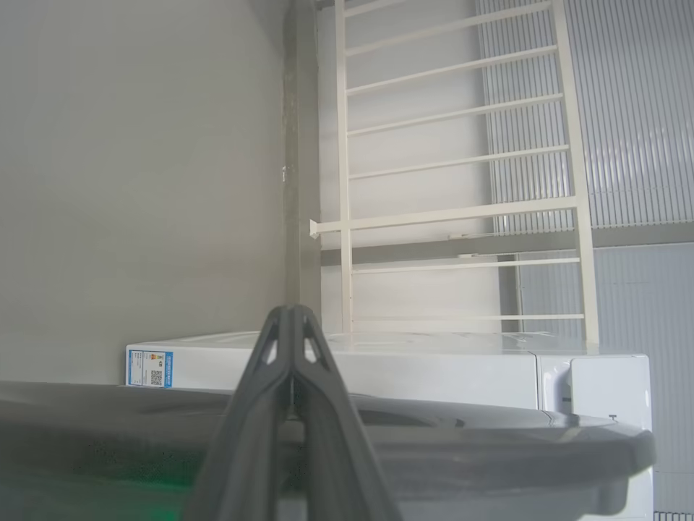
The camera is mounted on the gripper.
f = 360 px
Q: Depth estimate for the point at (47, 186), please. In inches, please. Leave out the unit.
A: 19.2
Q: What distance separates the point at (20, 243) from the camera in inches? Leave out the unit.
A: 17.6
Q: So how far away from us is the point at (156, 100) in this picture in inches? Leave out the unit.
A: 27.7
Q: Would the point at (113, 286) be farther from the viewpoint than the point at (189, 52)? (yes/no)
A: no
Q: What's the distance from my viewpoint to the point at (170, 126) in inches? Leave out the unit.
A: 29.1
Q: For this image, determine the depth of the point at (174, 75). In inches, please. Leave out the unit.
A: 29.7
